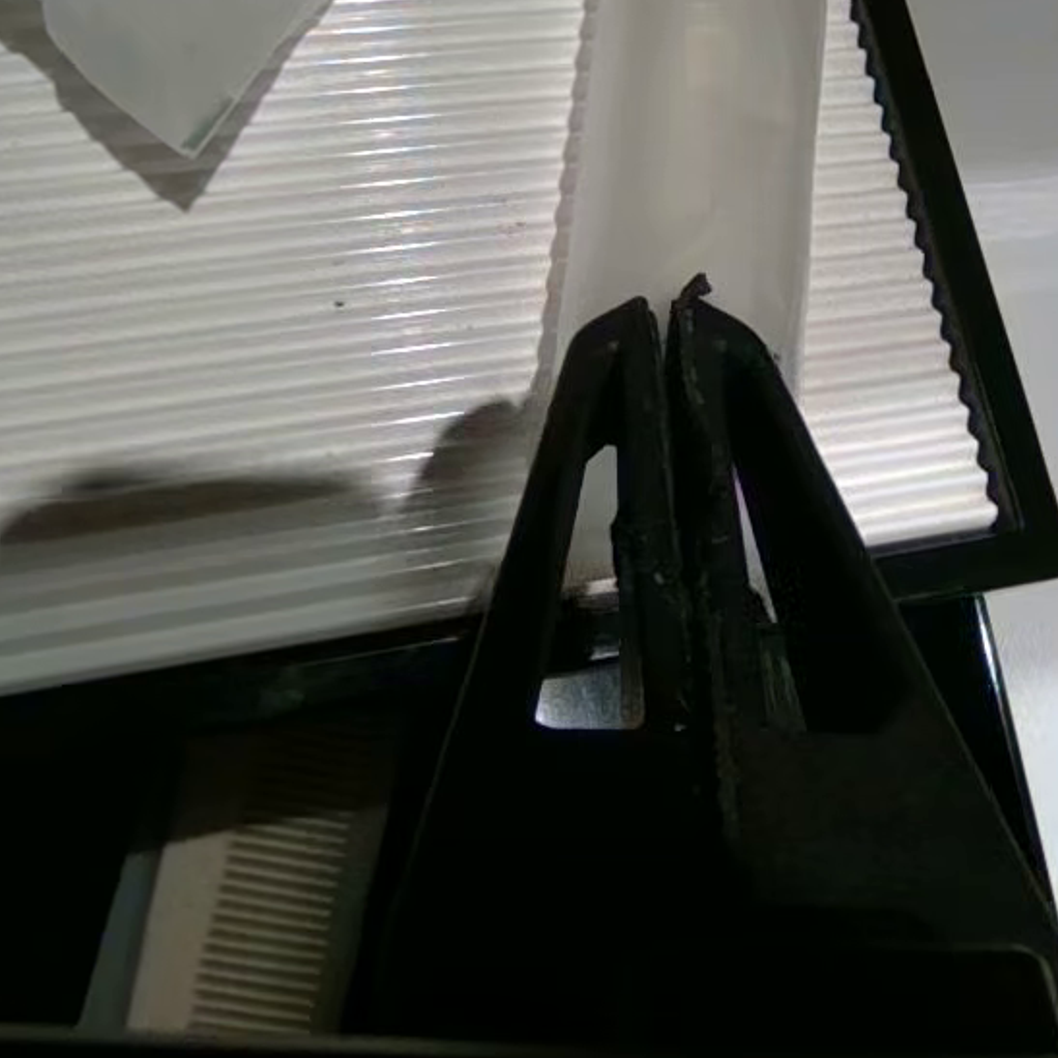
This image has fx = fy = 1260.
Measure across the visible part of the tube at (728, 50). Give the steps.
Actual size ≈ 3.6 cm
Endpoints: (586, 35), (825, 61)
Size in the image = sqrt((825 - 586)^2 + (61 - 35)^2) = 240 px
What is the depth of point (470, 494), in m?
0.175
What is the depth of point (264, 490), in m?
0.170
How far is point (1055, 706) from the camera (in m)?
0.385
